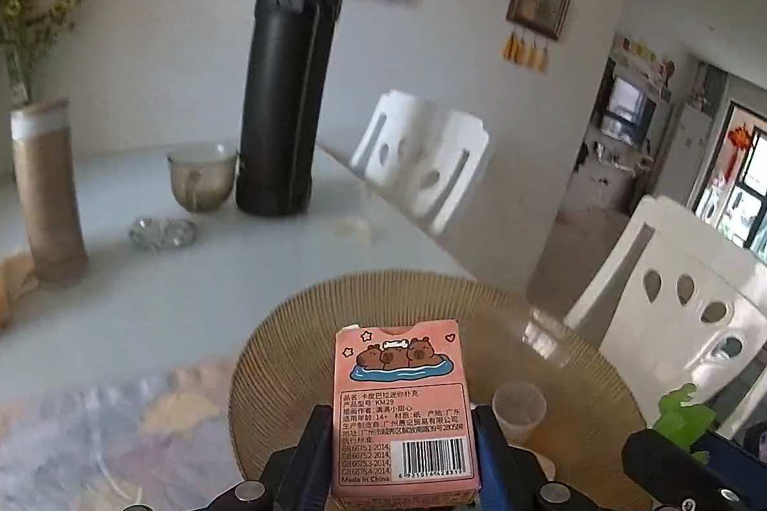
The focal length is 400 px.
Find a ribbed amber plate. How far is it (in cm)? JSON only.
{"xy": [300, 347], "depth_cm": 26.7}
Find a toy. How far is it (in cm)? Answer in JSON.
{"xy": [680, 414], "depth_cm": 12.3}
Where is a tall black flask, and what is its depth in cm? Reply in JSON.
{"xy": [287, 93], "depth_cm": 41.4}
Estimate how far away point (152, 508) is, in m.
0.188
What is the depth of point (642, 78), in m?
3.168
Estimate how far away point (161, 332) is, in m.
0.308
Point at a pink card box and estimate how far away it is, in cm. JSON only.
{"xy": [396, 393], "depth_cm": 11.3}
